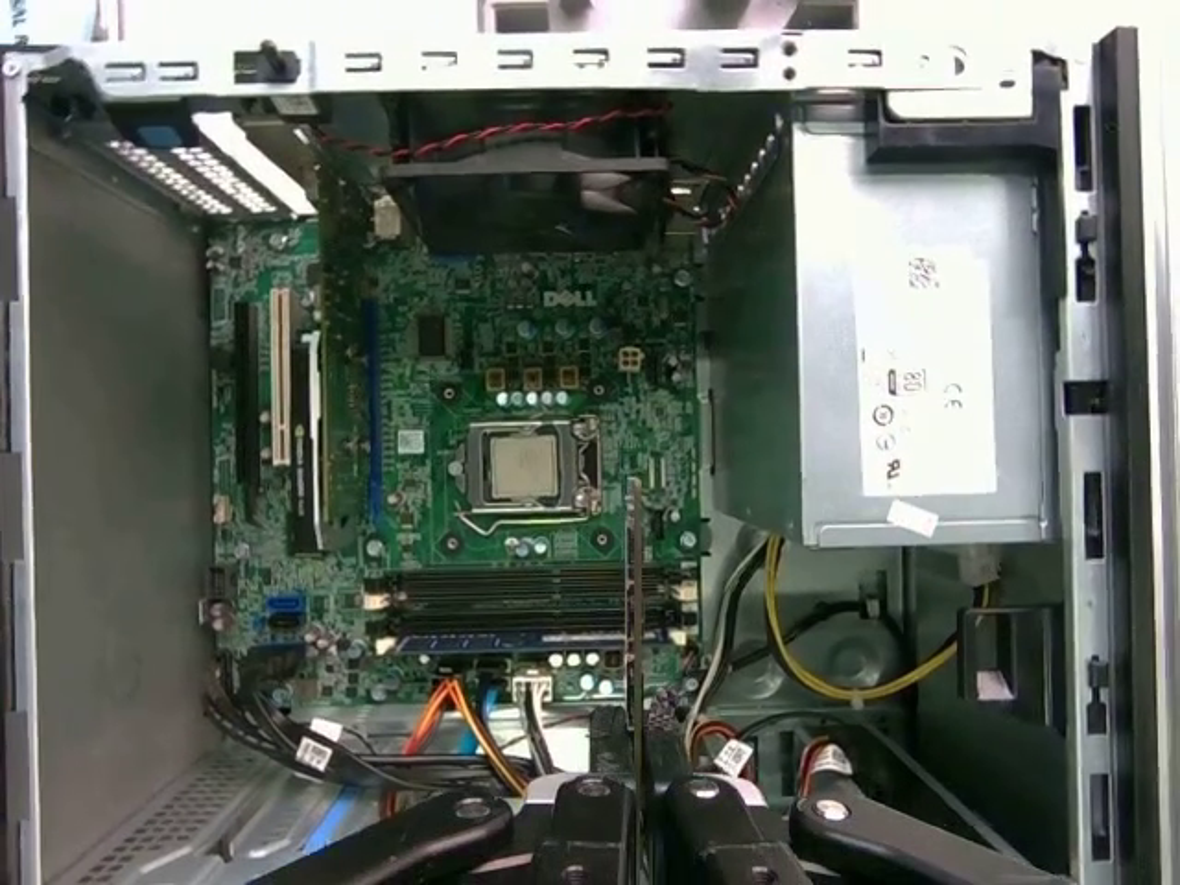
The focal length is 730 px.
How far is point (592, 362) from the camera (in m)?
0.369
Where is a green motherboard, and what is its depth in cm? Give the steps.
Pixel: (436, 424)
Endpoints: (214, 452), (697, 452)
Apparent span = 697 − 214 = 483 px
Real span ≈ 24.2 cm
Distance from the camera = focal length × real span ÷ apparent span = 730 × 24.2 ÷ 483 = 36.6 cm
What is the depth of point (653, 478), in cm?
36.9
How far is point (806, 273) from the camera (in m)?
0.228
